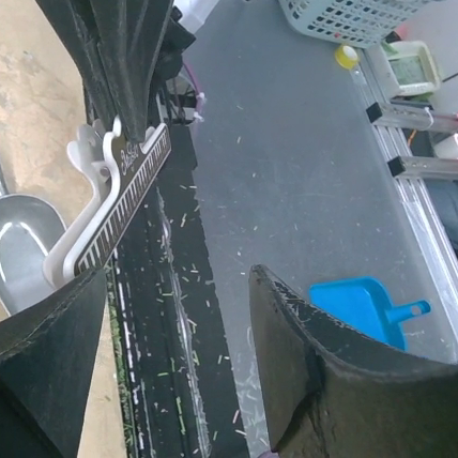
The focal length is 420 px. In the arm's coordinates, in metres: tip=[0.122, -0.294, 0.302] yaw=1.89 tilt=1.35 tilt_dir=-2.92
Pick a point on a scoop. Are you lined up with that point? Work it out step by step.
Scoop: pixel (14, 232)
Where the gripper would land, going straight down: (57, 370)
Error right in the picture ~ -0.060 m
Error up in the picture ~ 0.122 m
Picture right, in the arm's axes = (cos(yaw), sin(yaw)) = (cos(1.89), sin(1.89)) = (-0.314, 0.949)
Picture up, in the arm's axes = (-sin(yaw), cos(yaw)) = (-0.949, -0.314)
Move = error right * picture right + error up * picture up = -0.060 * (-0.314, 0.949) + 0.122 * (-0.949, -0.314) = (-0.097, -0.095) m
New position = tip + move = (0.122, -0.294) + (-0.097, -0.095) = (0.025, -0.389) m
Distance to move = sqrt((-0.097)**2 + (-0.095)**2) = 0.136 m
Lined up (within 0.02 m)? 0.136 >= 0.02, so no
